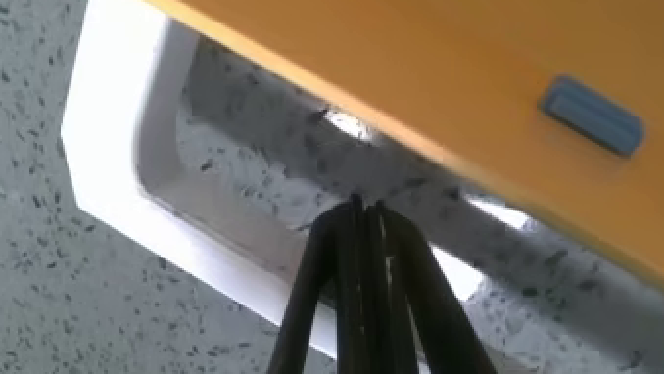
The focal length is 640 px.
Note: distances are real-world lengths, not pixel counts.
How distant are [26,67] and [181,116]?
0.145 feet

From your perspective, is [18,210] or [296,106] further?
[18,210]

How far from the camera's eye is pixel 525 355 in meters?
0.153

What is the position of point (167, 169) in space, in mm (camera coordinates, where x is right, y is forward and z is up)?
(-34, 133, 3)

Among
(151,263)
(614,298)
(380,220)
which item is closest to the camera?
(380,220)

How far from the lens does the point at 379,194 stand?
0.150 m

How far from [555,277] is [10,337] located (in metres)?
0.171

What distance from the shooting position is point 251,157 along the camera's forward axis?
0.155 m

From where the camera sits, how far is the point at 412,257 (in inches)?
4.18

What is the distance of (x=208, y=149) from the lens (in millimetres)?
157

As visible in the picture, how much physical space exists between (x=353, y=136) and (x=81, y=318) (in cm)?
10.7

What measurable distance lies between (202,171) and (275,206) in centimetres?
2.0

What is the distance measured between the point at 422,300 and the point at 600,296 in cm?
6.6

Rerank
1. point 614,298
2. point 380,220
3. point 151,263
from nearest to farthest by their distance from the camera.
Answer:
point 380,220 < point 614,298 < point 151,263

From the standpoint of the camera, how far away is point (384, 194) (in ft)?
0.490

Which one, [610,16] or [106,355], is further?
[106,355]

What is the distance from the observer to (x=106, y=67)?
0.388ft

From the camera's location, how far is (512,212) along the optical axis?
0.467 feet

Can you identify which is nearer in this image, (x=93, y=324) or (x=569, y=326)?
(x=569, y=326)

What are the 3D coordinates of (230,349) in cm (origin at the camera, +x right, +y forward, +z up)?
(-2.9, 17.9, -4.7)

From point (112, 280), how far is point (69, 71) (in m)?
0.060

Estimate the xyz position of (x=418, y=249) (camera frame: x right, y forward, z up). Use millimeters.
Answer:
(15, 109, -11)

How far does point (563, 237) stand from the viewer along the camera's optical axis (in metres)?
0.142
